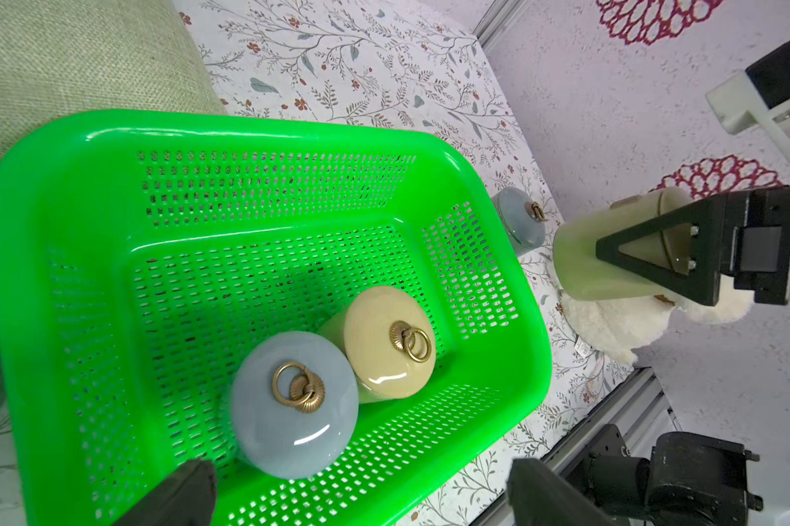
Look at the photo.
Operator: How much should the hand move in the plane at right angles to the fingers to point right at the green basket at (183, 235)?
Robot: Left: 15.6 cm, up: 0.4 cm
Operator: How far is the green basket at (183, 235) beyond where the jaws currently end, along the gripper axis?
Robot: 19.8 cm
